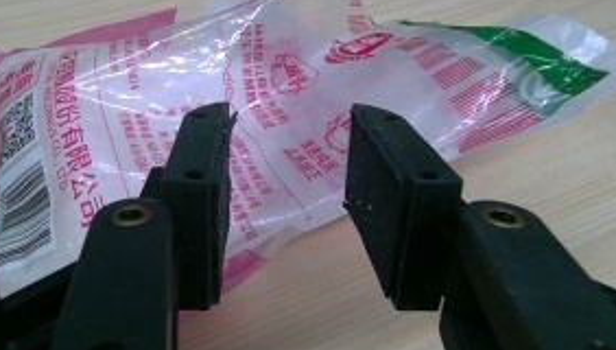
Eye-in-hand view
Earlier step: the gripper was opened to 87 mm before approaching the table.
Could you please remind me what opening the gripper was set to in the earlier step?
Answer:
The gripper was opened to 87 mm.
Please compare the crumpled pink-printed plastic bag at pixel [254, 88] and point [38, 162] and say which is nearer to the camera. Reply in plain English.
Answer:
Weighing the crumpled pink-printed plastic bag at pixel [254, 88] against point [38, 162] for camera distance, the nearer is point [38, 162].
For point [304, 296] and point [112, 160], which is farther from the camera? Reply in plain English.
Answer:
Of point [304, 296] and point [112, 160], the camera is farther from point [304, 296].
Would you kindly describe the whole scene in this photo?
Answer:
Two black gripper jaws reach in from the bottom of the view, above a pale wood-look surface. Beyond them lies a shiny, crumpled plastic package with pink printing, a green patch and a barcode on a white label.
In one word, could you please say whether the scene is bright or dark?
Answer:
Bright
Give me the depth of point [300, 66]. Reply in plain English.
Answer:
From where the picture was taken, point [300, 66] is about 7.3 inches away.
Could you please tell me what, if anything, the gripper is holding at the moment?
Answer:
Nothing; its jaws are open.
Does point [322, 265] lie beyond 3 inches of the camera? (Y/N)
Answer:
Y
